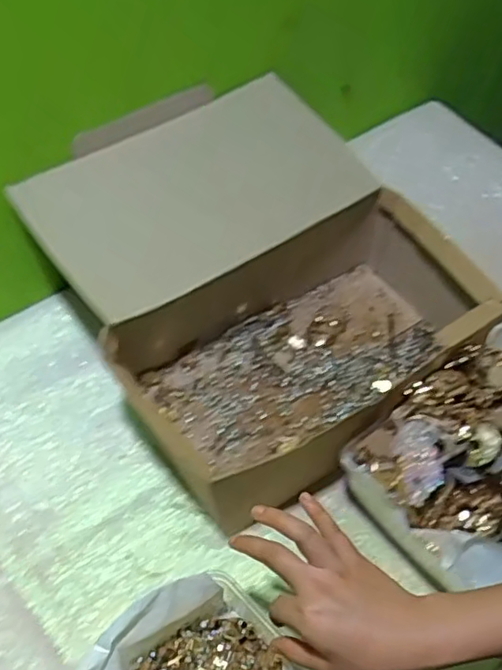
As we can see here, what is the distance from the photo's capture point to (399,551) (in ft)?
1.744

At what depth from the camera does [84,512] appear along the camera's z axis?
0.586 metres

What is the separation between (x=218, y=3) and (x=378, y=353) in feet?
2.241

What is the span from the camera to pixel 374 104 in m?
1.351

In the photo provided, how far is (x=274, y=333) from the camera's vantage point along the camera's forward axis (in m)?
0.701

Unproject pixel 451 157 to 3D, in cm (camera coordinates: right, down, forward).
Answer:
(25.3, -21.0, 85.0)

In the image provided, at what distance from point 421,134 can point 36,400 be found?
0.564m

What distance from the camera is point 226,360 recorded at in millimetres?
687

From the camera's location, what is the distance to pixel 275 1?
1.121 metres

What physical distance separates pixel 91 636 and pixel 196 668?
0.394 feet

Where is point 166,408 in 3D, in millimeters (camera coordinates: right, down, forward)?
(-82, 77, 640)

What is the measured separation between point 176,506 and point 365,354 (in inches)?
10.08

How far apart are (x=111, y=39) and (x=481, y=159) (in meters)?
0.665

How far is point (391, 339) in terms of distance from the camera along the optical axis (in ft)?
2.270

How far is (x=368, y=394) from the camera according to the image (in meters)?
0.637

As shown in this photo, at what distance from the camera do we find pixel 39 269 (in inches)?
29.22

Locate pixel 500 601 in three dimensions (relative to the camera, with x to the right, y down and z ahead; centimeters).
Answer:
(15.8, 16.6, 36.3)

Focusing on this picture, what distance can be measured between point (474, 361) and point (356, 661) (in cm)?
29.6
